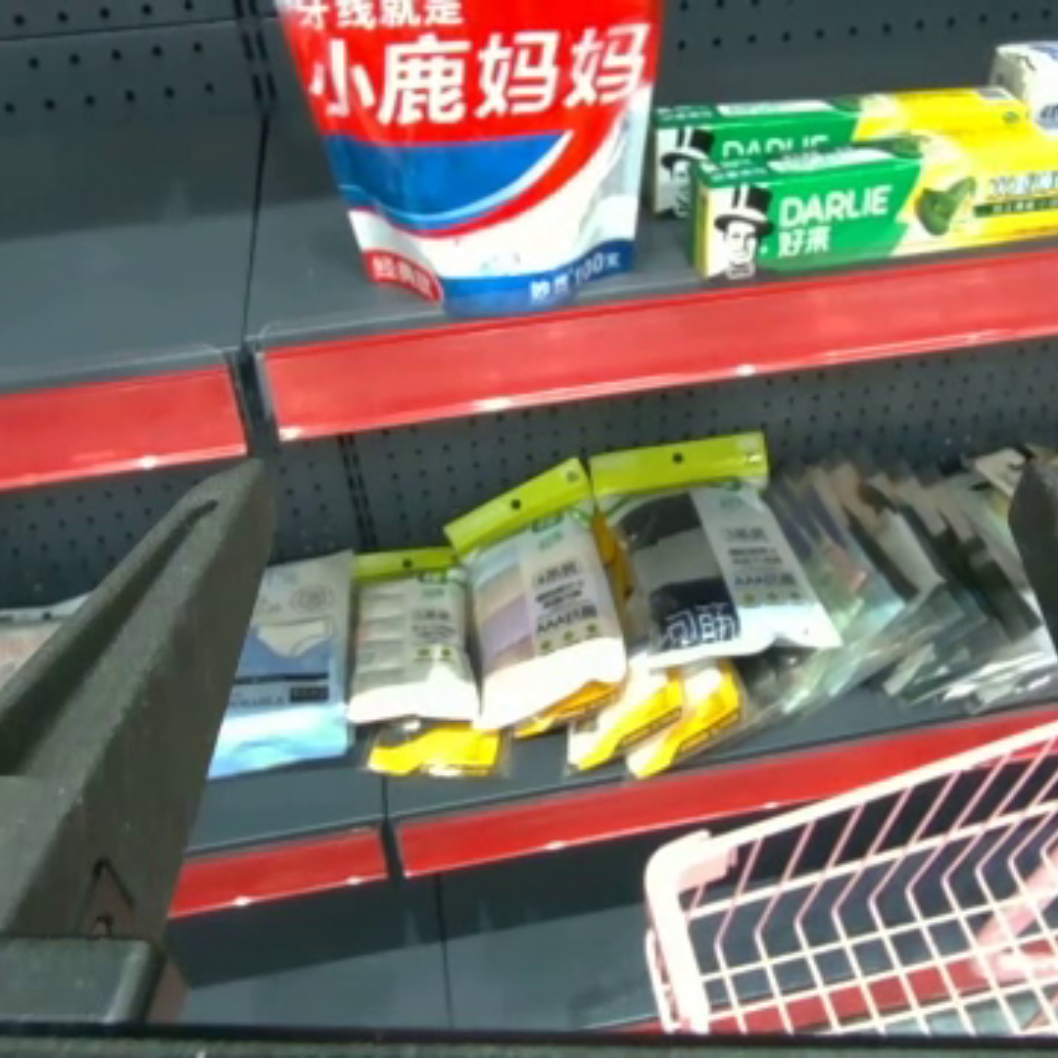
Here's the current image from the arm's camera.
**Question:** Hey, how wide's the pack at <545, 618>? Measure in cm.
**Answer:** approx. 11.7cm

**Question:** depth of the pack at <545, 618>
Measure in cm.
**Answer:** approx. 77.9cm

